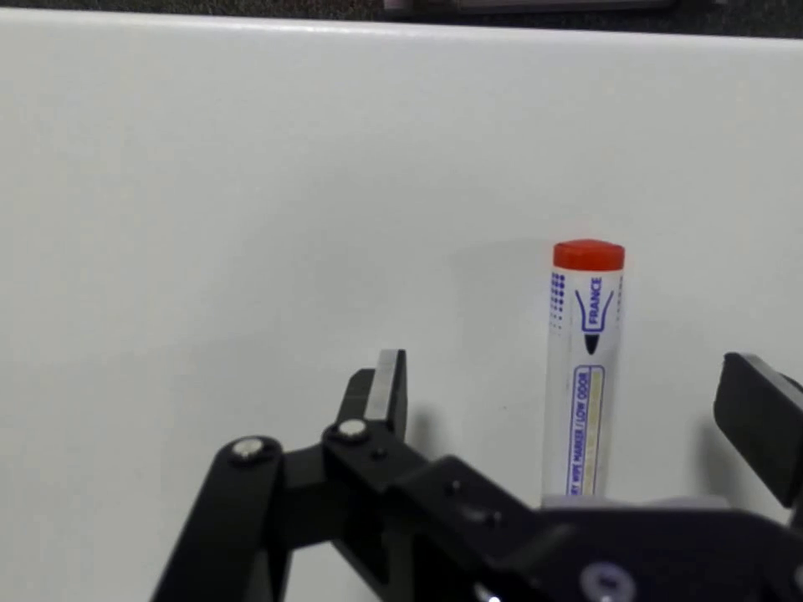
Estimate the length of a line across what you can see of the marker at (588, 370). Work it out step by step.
Actual size ≈ 1.9 cm
Endpoints: (547, 368), (614, 372)
Size in the image = √((614 - 547)² + (372 - 368)²) = 67 px
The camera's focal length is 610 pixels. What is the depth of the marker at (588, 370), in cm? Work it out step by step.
Depth = focal length × actual size / size in the image = 610 × 1.9 / 67 = 17.3 cm
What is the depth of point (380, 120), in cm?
16.8
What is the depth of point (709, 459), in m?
0.198
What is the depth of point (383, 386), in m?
0.135
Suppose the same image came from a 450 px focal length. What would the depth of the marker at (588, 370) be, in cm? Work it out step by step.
Depth = focal length × actual size / size in the image = 450 × 1.9 / 67 = 12.8 cm
